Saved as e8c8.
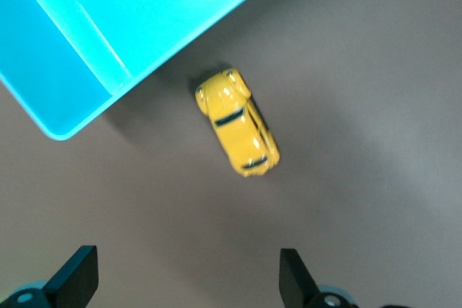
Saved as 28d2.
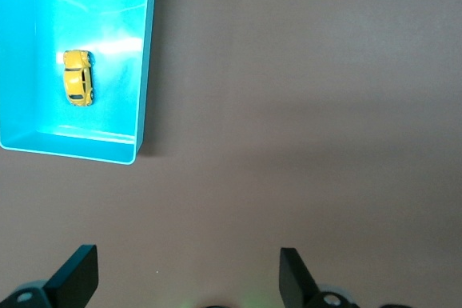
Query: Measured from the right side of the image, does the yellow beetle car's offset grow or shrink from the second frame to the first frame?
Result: Shrink
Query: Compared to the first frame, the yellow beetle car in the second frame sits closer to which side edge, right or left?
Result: Left
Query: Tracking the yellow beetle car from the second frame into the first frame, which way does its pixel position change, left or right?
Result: Right
